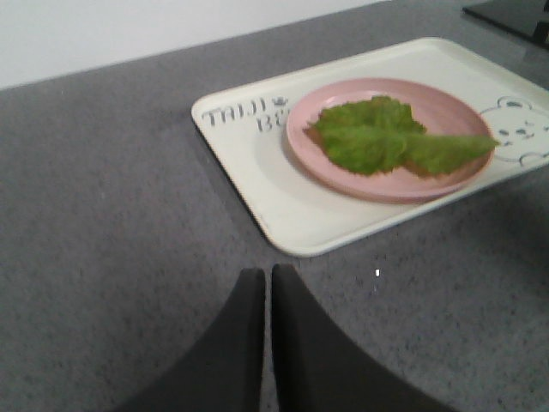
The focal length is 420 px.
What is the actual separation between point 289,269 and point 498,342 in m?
0.238

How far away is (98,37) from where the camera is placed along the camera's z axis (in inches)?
22.73

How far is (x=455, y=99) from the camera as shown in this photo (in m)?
0.452

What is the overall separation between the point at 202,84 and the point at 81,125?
0.512ft

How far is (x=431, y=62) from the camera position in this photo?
22.39 inches

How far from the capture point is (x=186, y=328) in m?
0.295

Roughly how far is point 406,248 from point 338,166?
105 millimetres

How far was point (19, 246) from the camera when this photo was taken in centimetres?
35.7

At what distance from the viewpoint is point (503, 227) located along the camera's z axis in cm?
35.5

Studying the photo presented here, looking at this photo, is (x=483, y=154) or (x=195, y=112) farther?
(x=195, y=112)

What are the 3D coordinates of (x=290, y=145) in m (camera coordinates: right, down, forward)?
(0.028, -0.044, 0.442)

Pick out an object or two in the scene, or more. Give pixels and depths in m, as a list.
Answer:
- round pink plate (446, 98): 0.459 m
- cream tray (258, 164): 0.423 m

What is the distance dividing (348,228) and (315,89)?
0.189 m

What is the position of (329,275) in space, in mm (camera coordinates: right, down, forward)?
(51, 67, 324)

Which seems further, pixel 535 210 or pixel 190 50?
pixel 190 50

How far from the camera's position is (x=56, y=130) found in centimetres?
48.4

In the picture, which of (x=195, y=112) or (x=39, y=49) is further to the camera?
(x=39, y=49)

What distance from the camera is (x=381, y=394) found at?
0.062m
